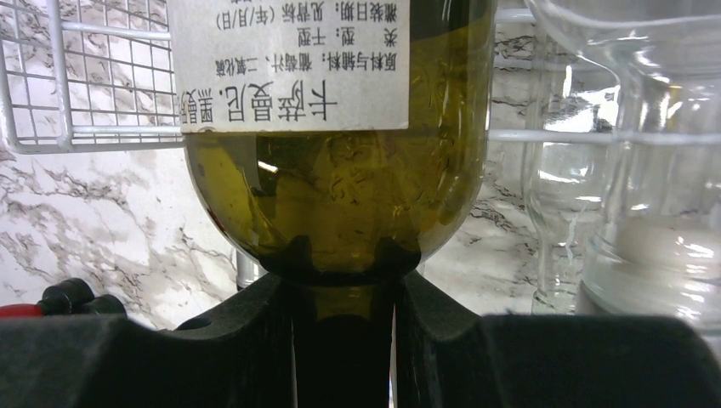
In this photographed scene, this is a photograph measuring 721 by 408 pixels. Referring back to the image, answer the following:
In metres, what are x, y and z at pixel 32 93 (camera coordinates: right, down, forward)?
(-0.307, -0.106, 0.340)

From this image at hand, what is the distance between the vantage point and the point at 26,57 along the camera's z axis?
0.335m

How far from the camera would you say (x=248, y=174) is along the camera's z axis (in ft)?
0.257

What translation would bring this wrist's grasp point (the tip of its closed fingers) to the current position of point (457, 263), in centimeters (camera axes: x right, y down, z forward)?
(7.0, 1.9, 10.0)

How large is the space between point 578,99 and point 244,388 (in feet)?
0.745

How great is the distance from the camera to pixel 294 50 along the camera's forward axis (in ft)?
0.227

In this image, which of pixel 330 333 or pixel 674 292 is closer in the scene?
pixel 330 333

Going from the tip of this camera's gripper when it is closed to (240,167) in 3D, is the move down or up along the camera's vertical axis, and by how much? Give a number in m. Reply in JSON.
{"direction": "up", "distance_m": 0.027}

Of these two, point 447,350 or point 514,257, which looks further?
point 514,257

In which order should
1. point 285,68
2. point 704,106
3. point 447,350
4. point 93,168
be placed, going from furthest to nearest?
point 93,168 → point 704,106 → point 285,68 → point 447,350

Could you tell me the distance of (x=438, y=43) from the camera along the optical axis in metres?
0.075

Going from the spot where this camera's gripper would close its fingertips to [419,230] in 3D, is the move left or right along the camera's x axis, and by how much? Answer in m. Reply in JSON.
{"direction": "right", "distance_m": 0.019}

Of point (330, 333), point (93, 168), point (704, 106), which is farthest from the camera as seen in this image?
point (93, 168)

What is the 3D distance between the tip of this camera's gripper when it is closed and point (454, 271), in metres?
0.125

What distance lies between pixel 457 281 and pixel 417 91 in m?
0.198

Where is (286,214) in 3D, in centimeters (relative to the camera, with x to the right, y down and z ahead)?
(-1.7, 0.2, 8.0)

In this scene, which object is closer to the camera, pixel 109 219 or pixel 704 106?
pixel 704 106

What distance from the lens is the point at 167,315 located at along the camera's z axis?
337mm

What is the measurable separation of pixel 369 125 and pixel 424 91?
1.4 centimetres

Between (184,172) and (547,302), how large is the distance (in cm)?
28.8

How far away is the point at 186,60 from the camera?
0.257 feet

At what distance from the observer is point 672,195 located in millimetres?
206

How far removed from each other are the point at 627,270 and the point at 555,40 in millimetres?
143

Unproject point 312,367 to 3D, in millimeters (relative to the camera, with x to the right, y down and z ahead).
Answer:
(-15, 47, 107)

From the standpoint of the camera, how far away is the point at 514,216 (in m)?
0.233

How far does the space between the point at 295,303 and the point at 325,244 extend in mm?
30

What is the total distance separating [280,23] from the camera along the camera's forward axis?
6.8 centimetres
